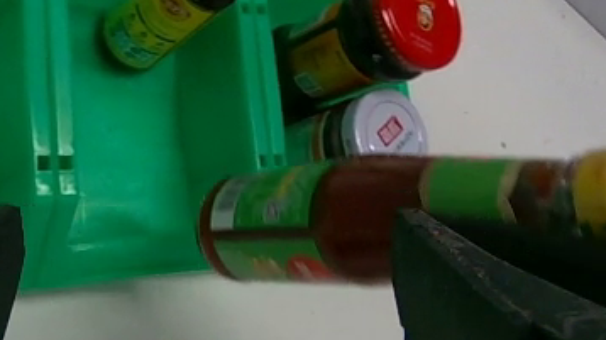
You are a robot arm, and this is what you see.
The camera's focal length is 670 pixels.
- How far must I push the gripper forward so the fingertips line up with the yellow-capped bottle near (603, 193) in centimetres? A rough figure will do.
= 2
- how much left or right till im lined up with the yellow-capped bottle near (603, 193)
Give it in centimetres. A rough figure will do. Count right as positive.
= 11
